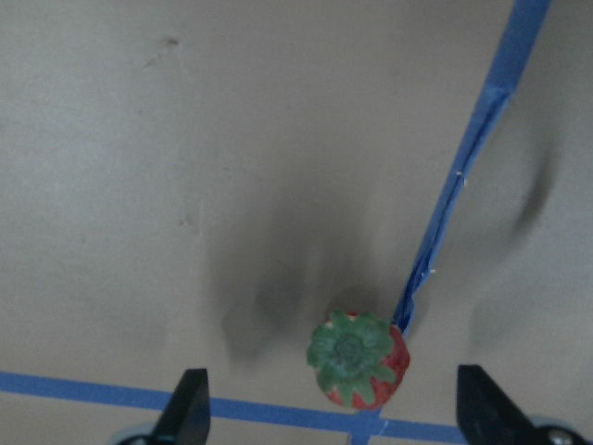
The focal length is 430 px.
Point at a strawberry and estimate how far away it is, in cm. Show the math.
Location: (359, 356)
Edges: (312, 336), (399, 383)
Span in the image = √((399 - 312)² + (383 - 336)²) = 99 px
Actual span ≈ 3.0 cm
Distance = focal length · actual span / span in the image = 430 · 3.0 / 99 = 13.0 cm
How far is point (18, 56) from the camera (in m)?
0.113
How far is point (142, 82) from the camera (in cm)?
11.8
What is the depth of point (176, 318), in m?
0.149
